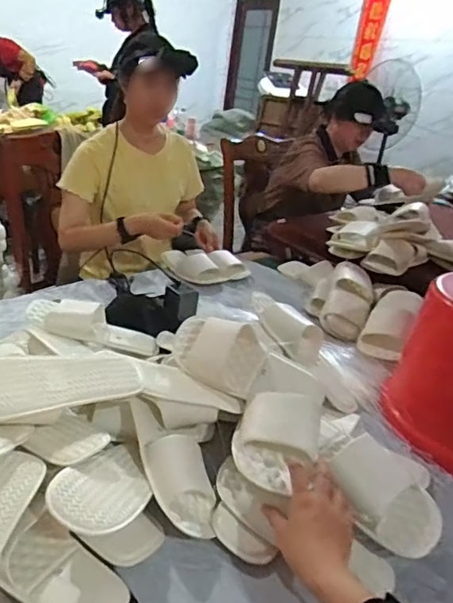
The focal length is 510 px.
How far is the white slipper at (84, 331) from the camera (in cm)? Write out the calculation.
Edges: (26, 310), (159, 348)
Actual span across the view ≈ 23.9 cm
Span in the image = √((159 - 26)² + (348 - 310)²) = 138 px
Depth = focal length × actual span / span in the image = 510 × 23.9 / 138 = 88.3 cm
